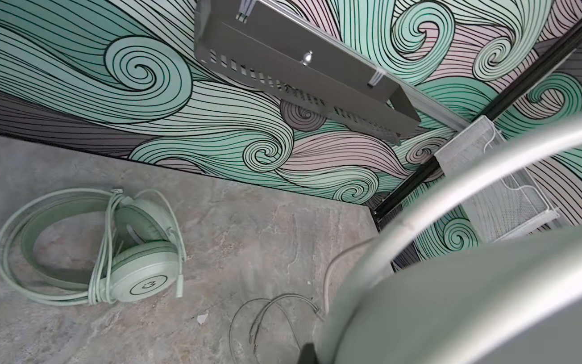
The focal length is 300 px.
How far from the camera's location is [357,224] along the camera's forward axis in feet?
2.99

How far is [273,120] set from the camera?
2.291 feet

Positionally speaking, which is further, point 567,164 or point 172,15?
point 567,164

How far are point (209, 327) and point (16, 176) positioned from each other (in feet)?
1.29

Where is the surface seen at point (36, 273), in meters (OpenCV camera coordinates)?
(-0.364, 0.123, 0.477)

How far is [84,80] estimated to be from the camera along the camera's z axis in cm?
55.9

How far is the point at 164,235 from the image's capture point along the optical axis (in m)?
0.50

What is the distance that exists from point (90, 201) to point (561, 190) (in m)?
0.93

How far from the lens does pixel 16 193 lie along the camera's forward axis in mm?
530

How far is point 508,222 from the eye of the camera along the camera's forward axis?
0.61m

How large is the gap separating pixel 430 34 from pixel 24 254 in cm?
75.2

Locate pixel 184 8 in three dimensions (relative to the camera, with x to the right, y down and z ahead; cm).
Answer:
(-16.4, -25.7, 50.1)

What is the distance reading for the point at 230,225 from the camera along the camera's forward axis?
0.69m

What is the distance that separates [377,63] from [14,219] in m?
0.65

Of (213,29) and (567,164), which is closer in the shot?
(213,29)

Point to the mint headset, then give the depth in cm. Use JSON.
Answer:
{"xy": [142, 277], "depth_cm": 45.4}

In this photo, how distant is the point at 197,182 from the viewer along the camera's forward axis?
0.72 metres

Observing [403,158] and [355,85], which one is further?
[403,158]
